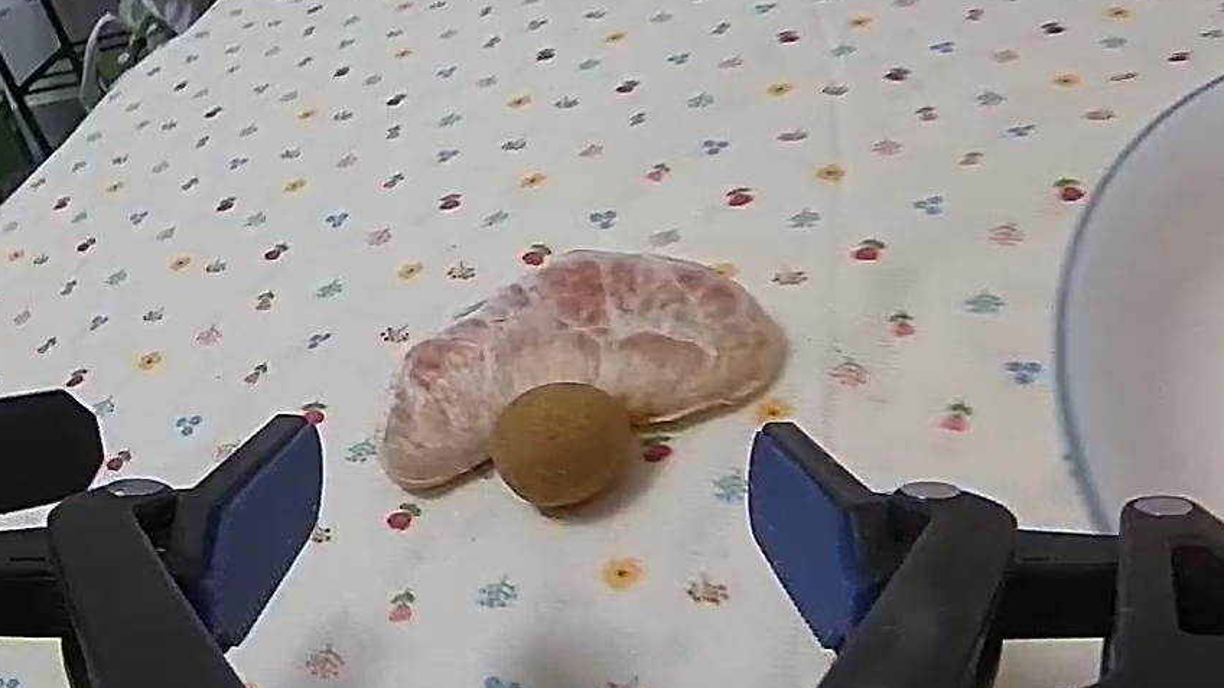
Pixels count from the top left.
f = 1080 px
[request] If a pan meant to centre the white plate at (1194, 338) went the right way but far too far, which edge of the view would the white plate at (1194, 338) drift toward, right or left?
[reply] left
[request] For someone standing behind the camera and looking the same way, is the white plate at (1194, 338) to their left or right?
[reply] right
